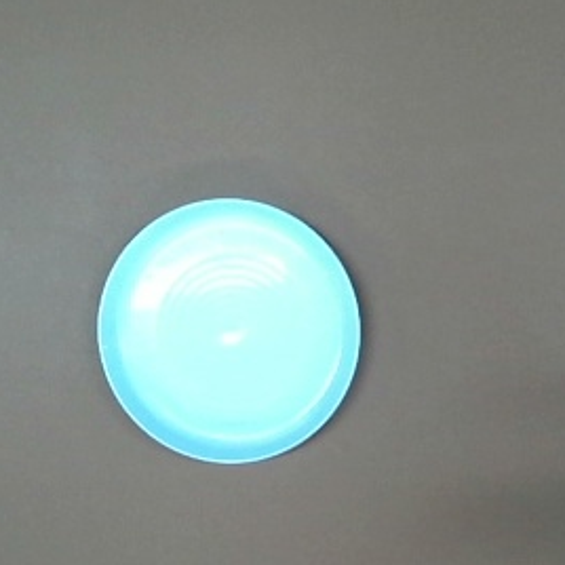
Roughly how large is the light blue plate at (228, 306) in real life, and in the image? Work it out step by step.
Real span: about 18.6 cm
Edge pixels: (228, 199), (228, 462)
Apparent span = 462 - 199 = 263 px
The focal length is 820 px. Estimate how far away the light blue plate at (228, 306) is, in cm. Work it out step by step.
Distance = focal length * real span / apparent span = 820 * 18.6 / 263 = 58.0 cm
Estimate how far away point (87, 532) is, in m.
0.612
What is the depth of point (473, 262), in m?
0.582
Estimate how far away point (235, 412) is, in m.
0.594
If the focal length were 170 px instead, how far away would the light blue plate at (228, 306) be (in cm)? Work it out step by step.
Distance = focal length * real span / apparent span = 170 * 18.6 / 263 = 12.0 cm
